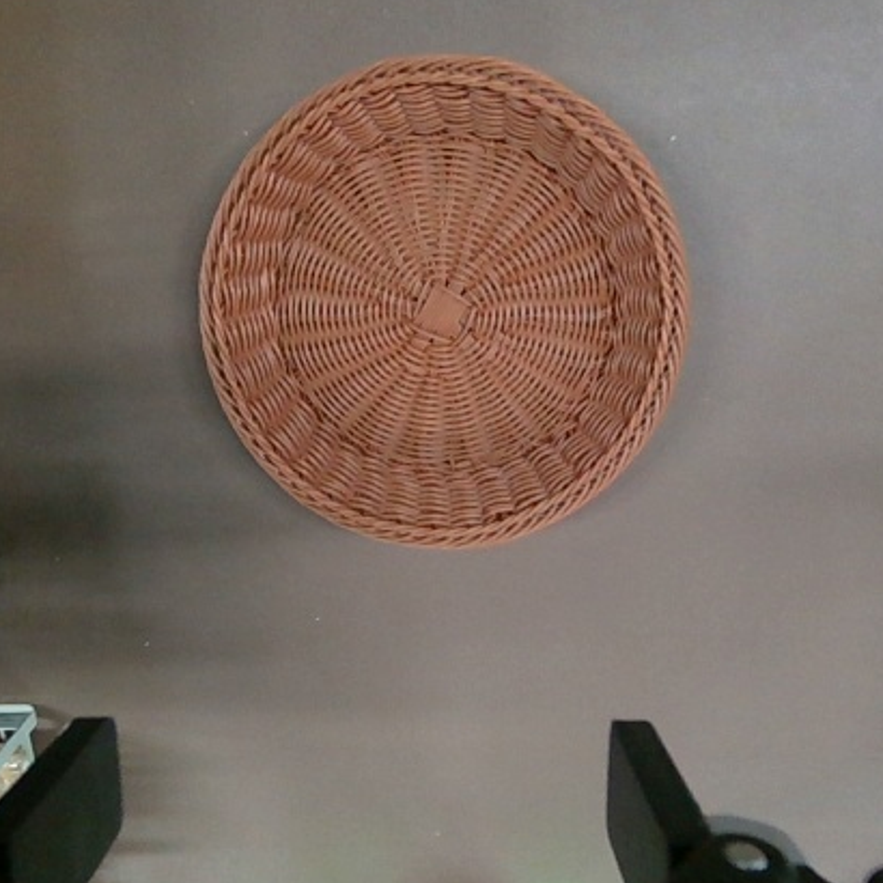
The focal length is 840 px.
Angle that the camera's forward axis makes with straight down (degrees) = 16
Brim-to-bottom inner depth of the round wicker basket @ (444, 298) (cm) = 4.4
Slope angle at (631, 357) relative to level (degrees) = 57
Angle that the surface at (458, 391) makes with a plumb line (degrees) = 89
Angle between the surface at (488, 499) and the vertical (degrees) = 42
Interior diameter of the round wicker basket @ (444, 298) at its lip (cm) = 26.9
